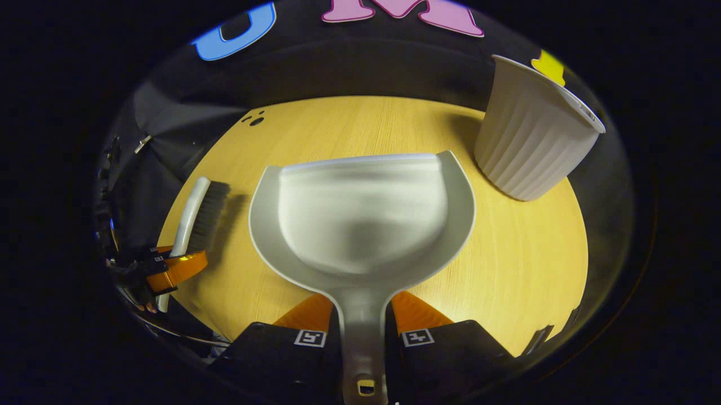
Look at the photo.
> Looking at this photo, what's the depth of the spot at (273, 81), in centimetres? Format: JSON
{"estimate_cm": 38.5}
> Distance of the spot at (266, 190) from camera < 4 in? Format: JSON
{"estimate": false}
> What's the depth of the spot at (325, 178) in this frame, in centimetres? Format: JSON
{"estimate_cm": 19.6}
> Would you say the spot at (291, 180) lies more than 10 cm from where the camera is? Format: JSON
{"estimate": true}
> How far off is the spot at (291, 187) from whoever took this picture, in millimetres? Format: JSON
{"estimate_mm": 196}
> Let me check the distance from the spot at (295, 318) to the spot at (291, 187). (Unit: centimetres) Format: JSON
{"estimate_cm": 15.7}
